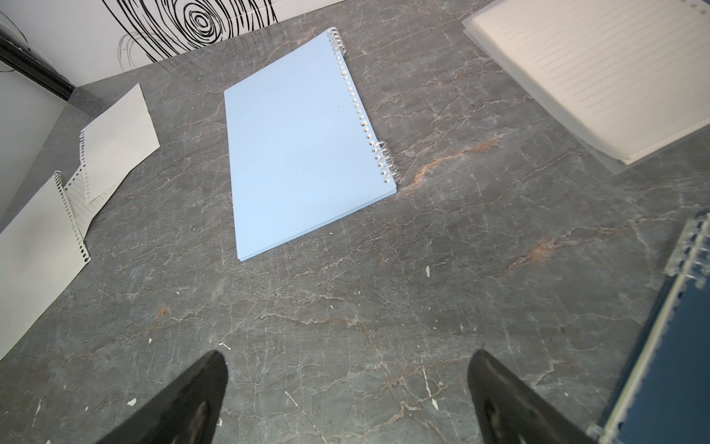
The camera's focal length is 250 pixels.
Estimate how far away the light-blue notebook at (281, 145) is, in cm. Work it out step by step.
Actual size ≈ 18.5 cm
Edges: (230, 168), (365, 110)
Apparent size = √((365 − 230)² + (168 − 110)²) = 147 px
Depth = focal length × actual size ÷ apparent size = 250 × 18.5 ÷ 147 = 31.5 cm
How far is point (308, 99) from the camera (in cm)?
32.5
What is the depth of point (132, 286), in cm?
30.9
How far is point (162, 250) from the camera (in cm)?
31.5
